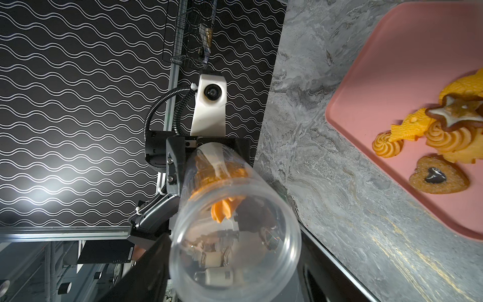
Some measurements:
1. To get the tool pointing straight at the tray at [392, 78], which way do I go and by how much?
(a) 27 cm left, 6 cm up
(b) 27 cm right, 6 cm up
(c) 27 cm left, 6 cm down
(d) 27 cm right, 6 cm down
(b)
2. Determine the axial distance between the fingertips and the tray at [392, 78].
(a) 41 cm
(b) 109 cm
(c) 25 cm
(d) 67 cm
(c)
